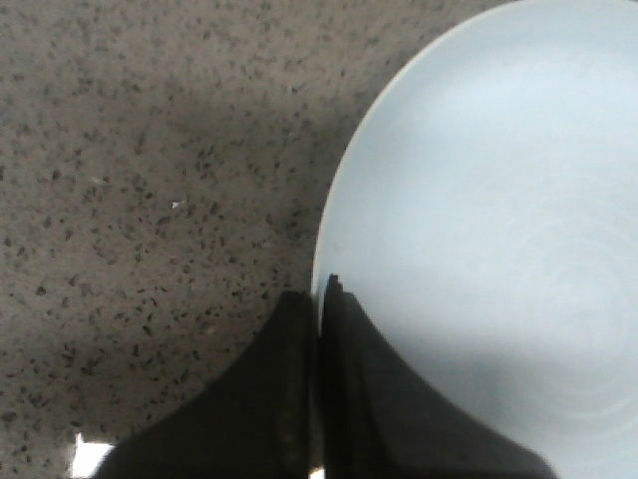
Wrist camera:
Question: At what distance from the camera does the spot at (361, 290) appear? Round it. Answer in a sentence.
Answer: It's about 16 cm away.

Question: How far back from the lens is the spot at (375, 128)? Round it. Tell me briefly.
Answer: 16 cm or so.

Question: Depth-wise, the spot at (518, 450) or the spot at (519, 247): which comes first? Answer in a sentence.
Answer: The spot at (518, 450) is closer to the camera.

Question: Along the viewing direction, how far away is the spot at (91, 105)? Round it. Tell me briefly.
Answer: Looks like 16 cm.

